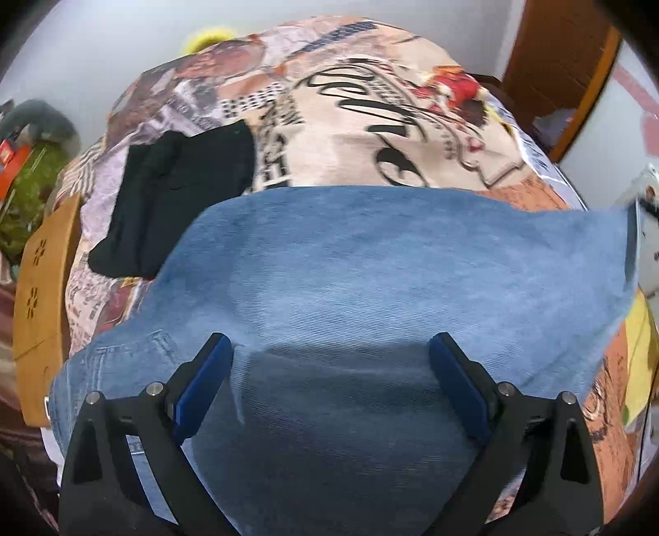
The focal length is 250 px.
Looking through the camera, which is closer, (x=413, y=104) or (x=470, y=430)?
(x=470, y=430)

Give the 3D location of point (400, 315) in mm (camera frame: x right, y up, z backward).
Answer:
(36, -25, -126)

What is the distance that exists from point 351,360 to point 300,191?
0.403 ft

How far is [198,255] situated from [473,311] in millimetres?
188

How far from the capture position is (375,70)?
0.890ft

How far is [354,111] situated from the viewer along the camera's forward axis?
0.22m

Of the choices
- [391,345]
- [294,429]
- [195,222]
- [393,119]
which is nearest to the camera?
[294,429]

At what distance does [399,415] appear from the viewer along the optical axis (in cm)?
9.4

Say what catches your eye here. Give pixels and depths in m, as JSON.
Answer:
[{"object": "jeans", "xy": [370, 289], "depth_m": 0.137}]

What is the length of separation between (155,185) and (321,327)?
34.0cm

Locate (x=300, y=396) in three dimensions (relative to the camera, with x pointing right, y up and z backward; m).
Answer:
(-0.014, -0.059, -0.105)

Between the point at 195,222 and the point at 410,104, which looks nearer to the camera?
the point at 195,222

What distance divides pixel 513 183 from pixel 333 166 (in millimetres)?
247

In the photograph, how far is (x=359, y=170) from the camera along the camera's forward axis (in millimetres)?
208

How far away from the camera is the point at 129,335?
7.06 inches

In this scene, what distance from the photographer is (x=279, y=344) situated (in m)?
0.12

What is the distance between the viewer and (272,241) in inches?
6.35

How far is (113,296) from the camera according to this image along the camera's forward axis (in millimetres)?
235
